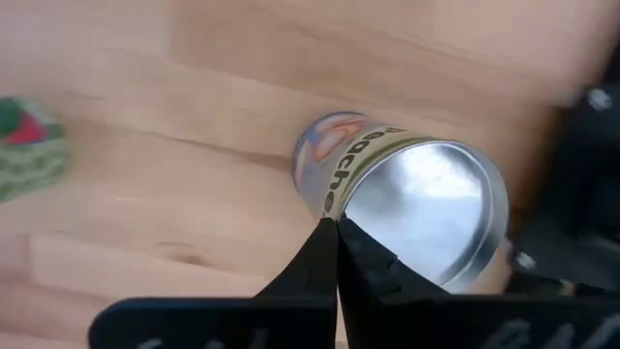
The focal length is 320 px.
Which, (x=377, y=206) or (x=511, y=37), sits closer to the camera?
(x=377, y=206)

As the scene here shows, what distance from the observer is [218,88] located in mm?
203

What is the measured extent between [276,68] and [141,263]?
17.4 cm

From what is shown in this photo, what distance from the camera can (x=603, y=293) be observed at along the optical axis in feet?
0.701

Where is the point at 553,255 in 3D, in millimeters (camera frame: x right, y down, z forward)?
(166, 53, 209)

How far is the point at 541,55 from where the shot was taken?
0.662ft

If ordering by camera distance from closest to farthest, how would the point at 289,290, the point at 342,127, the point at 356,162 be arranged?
the point at 289,290 → the point at 356,162 → the point at 342,127

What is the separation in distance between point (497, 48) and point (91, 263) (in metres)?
0.322

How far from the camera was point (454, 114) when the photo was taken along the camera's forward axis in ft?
0.691

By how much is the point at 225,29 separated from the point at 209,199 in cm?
11.3

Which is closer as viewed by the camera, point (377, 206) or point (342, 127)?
point (377, 206)

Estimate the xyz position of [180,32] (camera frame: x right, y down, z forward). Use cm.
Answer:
(-7.9, -8.9, 19.4)

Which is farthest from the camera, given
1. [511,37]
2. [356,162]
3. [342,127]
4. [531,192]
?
[531,192]

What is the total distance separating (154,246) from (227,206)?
0.211ft

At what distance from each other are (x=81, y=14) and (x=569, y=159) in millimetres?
317

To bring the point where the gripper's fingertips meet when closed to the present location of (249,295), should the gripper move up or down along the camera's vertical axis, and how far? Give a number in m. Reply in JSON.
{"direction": "down", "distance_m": 0.075}

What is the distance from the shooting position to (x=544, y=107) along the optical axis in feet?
0.690

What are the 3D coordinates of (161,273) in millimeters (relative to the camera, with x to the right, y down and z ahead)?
(-111, 74, 238)

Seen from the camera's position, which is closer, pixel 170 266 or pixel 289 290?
pixel 289 290

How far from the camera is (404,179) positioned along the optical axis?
5.15 inches

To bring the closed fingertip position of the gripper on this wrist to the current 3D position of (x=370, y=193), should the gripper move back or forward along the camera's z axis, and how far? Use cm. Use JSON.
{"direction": "forward", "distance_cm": 2.1}

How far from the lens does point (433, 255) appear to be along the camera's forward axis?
140mm

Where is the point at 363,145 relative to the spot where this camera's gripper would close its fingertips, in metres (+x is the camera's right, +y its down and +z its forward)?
(0.013, -0.031, 0.024)

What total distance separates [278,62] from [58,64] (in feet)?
0.457

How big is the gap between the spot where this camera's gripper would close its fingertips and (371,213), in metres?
0.029

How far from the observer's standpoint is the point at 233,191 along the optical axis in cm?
22.2

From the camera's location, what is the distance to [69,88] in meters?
0.201
